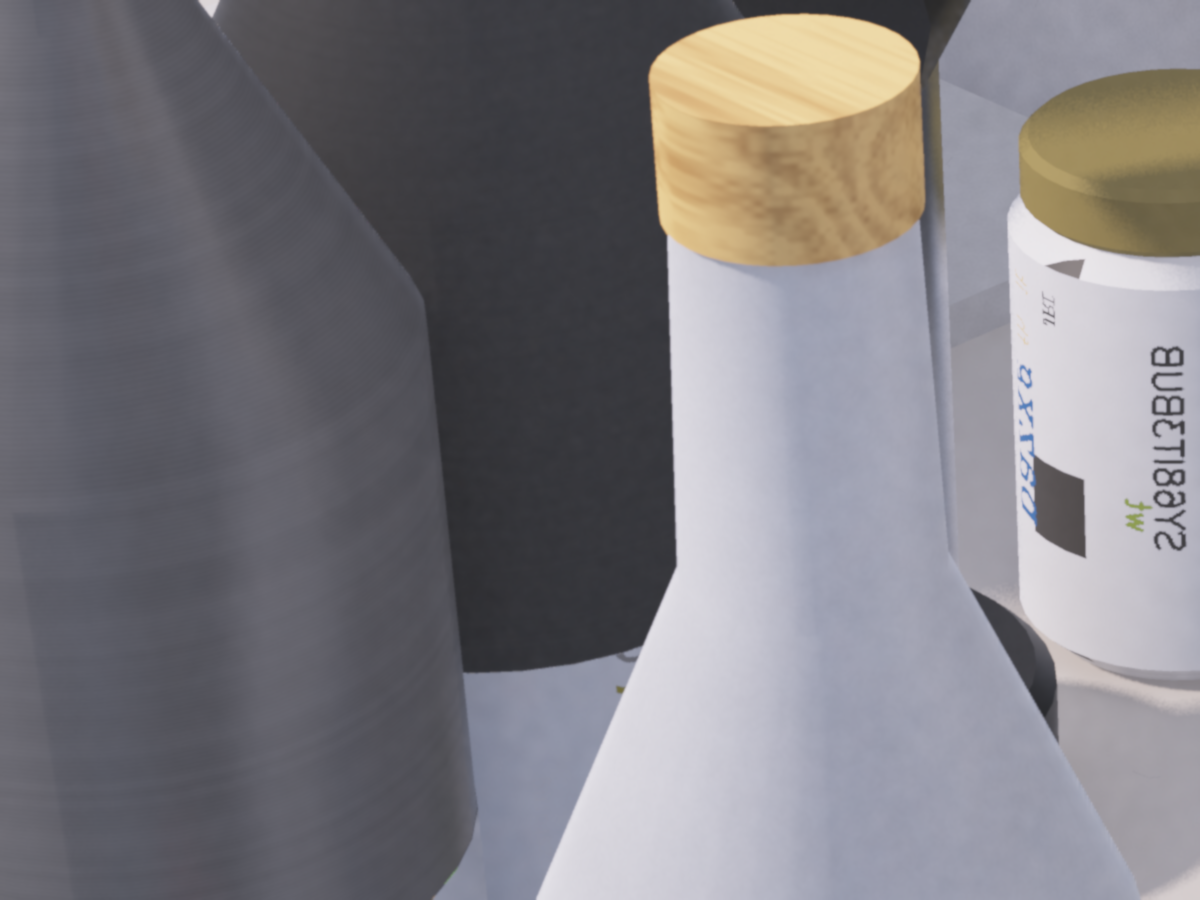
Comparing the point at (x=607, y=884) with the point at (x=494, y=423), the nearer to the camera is the point at (x=607, y=884).
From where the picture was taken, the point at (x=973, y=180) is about 113.5 centimeters away.
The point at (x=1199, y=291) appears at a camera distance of 89.2 centimeters.
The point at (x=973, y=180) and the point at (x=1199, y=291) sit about 24.8 centimeters from each other.
